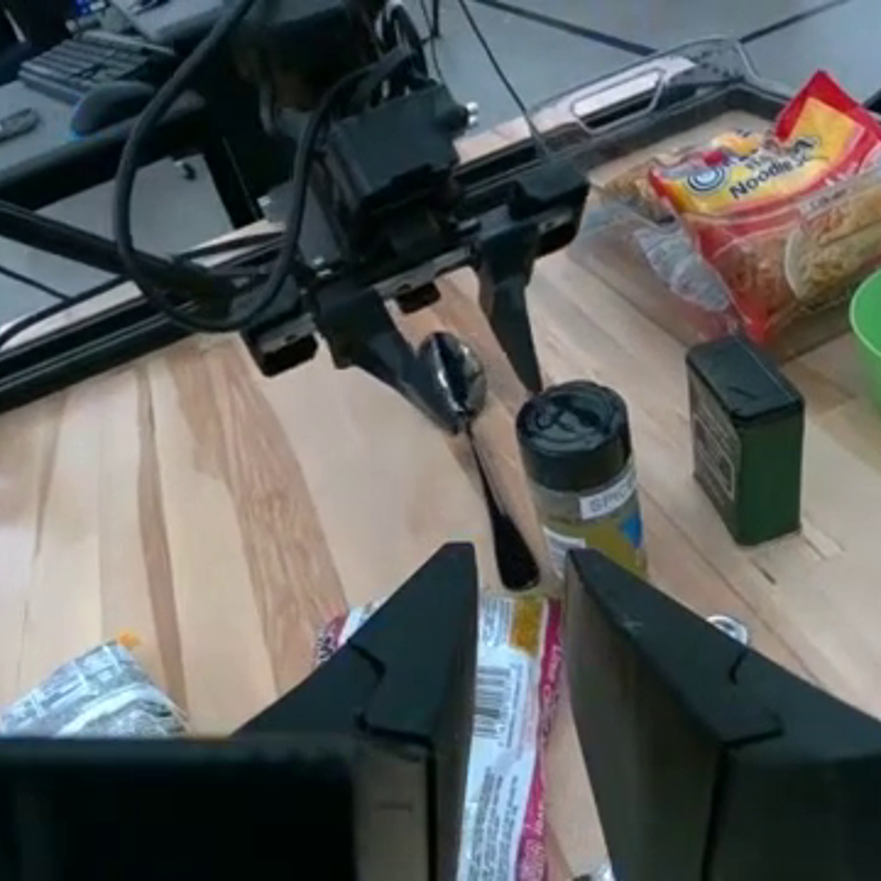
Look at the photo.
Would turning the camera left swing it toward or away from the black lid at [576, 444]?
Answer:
away from
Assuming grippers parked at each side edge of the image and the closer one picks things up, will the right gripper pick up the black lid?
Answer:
yes
